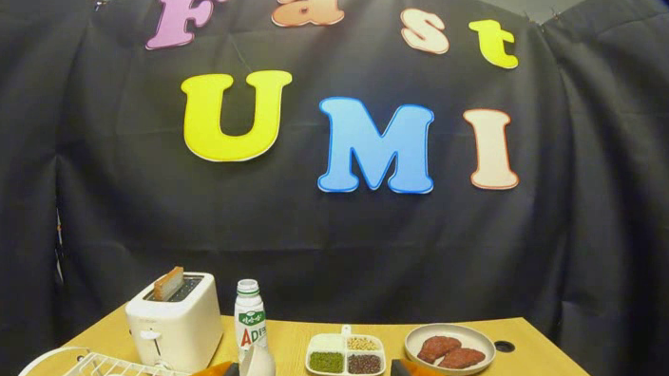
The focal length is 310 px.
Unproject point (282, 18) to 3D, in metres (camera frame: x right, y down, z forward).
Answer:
(-0.163, -0.684, 0.912)

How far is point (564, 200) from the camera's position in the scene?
89.0 cm

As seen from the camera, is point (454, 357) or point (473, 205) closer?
point (454, 357)

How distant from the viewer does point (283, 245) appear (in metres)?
0.846

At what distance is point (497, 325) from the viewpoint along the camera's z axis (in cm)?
63.8

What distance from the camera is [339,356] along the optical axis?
513 millimetres

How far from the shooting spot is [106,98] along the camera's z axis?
0.796m

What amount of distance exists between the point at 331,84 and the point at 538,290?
40.62 inches

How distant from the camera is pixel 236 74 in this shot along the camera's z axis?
2.860ft

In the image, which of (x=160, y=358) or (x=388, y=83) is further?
(x=388, y=83)

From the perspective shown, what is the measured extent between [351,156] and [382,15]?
2.100 feet

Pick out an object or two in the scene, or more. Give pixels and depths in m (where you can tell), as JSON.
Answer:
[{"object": "white wire basket", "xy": [59, 375]}, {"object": "small white bottle", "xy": [250, 316], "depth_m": 0.453}, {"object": "white toaster", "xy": [176, 323], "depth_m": 0.389}]

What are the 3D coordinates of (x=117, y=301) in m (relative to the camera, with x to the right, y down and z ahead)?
(-0.690, 0.375, 0.744)

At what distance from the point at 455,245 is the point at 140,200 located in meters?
0.962

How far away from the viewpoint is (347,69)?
3.005 ft

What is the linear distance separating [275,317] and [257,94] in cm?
76.1

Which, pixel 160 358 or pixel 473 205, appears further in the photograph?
pixel 473 205

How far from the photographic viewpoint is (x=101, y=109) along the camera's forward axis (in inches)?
31.08
